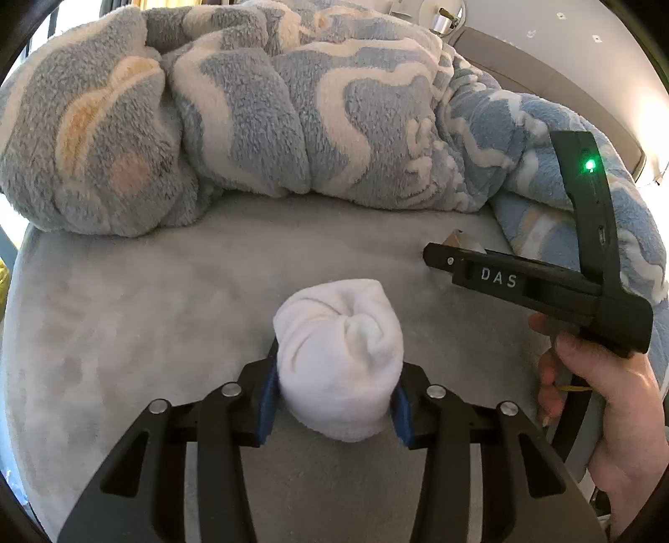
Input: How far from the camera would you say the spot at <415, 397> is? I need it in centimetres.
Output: It's about 7.6 cm away.
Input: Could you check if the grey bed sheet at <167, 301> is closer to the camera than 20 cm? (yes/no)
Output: yes
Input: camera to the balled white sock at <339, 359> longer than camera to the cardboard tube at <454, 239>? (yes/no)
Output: no
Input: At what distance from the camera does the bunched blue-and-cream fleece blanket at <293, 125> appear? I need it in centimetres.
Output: I'd estimate 12.4 cm.
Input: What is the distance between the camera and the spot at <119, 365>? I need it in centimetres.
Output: I'd estimate 8.4 cm.
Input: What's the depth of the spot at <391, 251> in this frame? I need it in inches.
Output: It's 7.3 in away.
